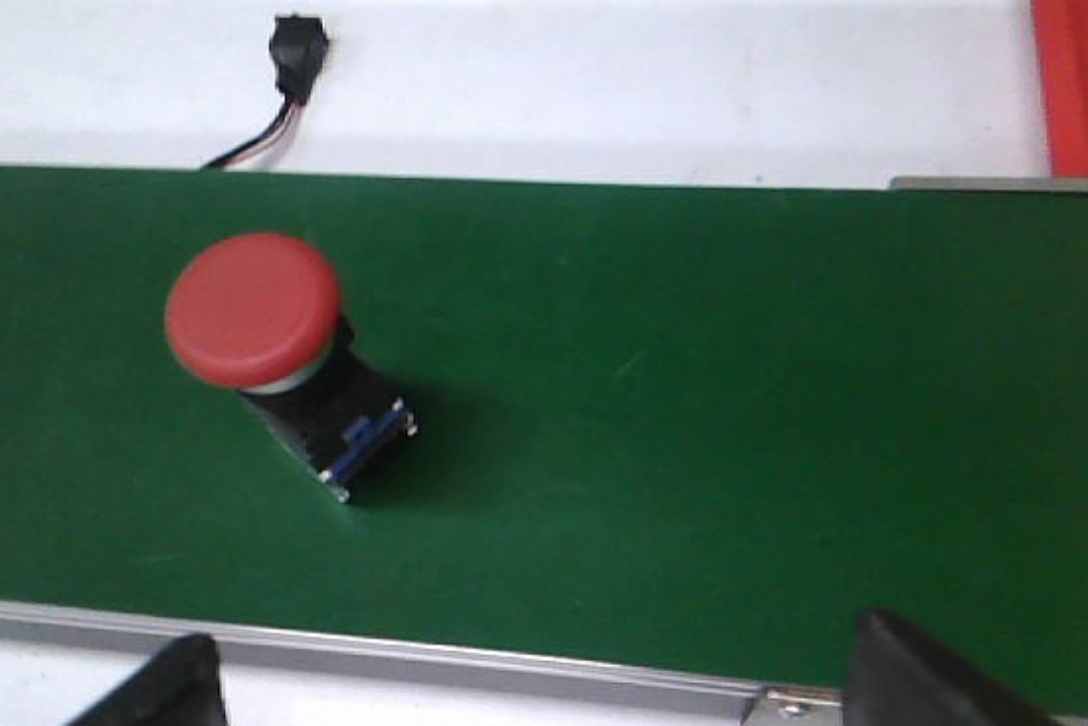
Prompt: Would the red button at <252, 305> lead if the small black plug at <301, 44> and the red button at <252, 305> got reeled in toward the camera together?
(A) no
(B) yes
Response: B

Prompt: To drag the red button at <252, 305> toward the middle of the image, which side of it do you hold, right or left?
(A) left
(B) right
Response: B

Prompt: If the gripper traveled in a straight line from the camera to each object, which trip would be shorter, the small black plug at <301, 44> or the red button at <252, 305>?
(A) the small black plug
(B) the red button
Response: B

